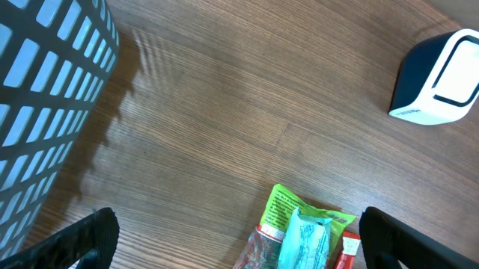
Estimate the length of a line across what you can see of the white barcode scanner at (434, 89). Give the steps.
Physical size: about 12.5 cm
Edge pixels: (434, 37), (434, 124)
Apparent size = 124 - 37 = 87 px
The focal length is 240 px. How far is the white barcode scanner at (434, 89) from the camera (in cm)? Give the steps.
Depth = focal length * physical size / apparent size = 240 * 12.5 / 87 = 34.5 cm
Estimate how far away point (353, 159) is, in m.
0.380
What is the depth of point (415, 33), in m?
0.395
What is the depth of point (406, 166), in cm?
40.0
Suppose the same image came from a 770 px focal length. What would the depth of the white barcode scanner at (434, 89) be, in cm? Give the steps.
Depth = focal length * physical size / apparent size = 770 * 12.5 / 87 = 110.6 cm
